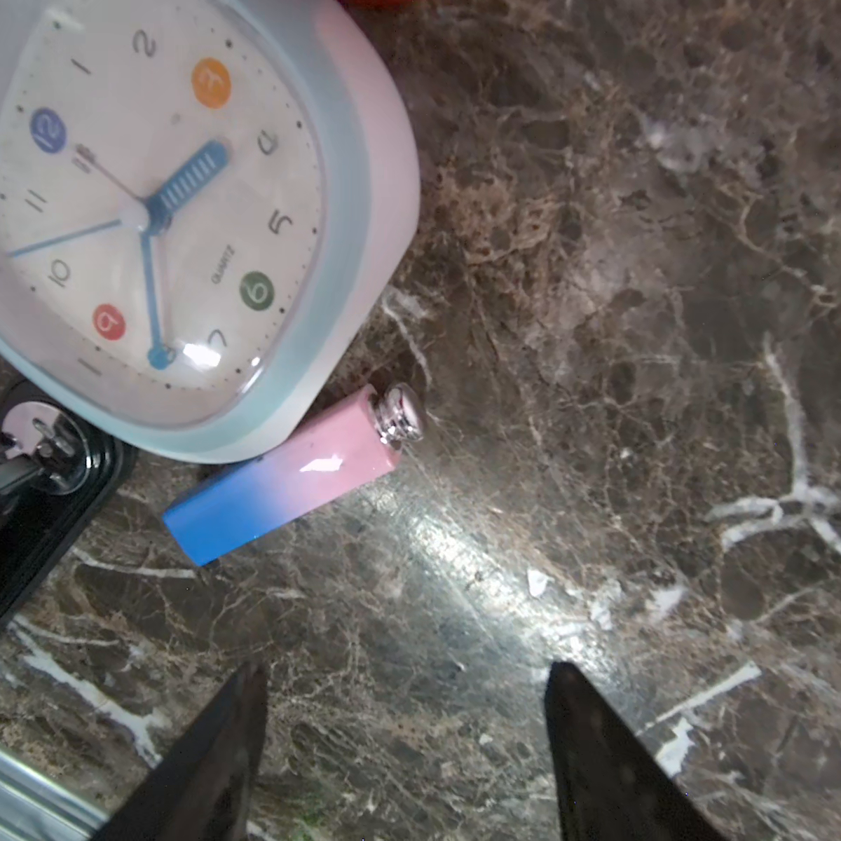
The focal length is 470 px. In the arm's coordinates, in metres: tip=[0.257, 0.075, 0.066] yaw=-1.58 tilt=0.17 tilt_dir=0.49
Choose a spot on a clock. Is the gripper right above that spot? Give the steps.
Clock: pixel (157, 212)
Spot straight below the gripper: (422, 530)
Offset right in the picture ≈ -0.053 m
Offset up in the picture ≈ 0.086 m
Picture right, in the arm's axes = (cos(yaw), sin(yaw)) = (cos(-1.58), sin(-1.58)) = (-0.009, -1.000)
Picture up, in the arm's axes = (-sin(yaw), cos(yaw)) = (1.000, -0.009)
Move = offset right * picture right + offset up * picture up = -0.053 * (-0.009, -1.000) + 0.086 * (1.000, -0.009) = (0.086, 0.052) m
Goal = tip + move = (0.257, 0.075) + (0.086, 0.052) = (0.343, 0.127) m
Distance to move = sqrt(0.086^2 + 0.052^2) = 0.100 m
Lined up (within 0.02 m)? 0.100 >= 0.02, so no
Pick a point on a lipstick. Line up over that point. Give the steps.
Lipstick: pixel (286, 474)
Spot straight below the gripper: (422, 530)
Offset right in the picture ≈ -0.035 m
Offset up in the picture ≈ 0.025 m
Picture right, in the arm's axes = (cos(yaw), sin(yaw)) = (cos(-1.58), sin(-1.58)) = (-0.009, -1.000)
Picture up, in the arm's axes = (-sin(yaw), cos(yaw)) = (1.000, -0.009)
Move = offset right * picture right + offset up * picture up = -0.035 * (-0.009, -1.000) + 0.025 * (1.000, -0.009) = (0.025, 0.035) m
Goal = tip + move = (0.257, 0.075) + (0.025, 0.035) = (0.282, 0.110) m
Distance to move = sqrt(0.025^2 + 0.035^2) = 0.043 m
Lined up before the move (within 0.02 m)? 0.043 >= 0.02, so no
